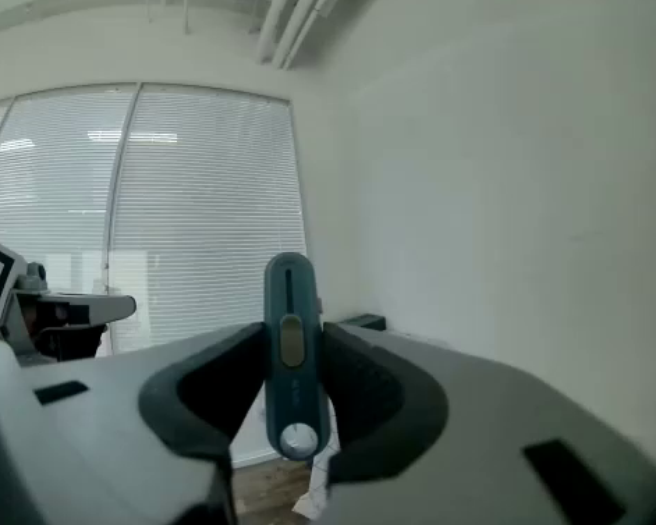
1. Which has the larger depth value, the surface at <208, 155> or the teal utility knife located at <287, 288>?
My answer is the surface at <208, 155>.
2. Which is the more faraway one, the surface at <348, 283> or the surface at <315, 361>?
The surface at <348, 283> is further.
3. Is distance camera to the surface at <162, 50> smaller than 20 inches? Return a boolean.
False
